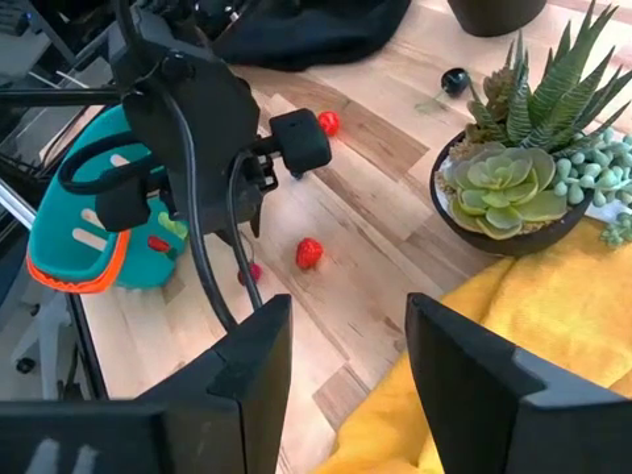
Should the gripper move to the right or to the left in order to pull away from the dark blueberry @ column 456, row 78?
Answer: left
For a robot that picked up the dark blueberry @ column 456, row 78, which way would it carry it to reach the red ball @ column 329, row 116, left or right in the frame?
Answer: left
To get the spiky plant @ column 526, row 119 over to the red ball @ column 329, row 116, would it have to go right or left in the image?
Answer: left
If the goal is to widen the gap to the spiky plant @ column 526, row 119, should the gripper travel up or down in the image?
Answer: down
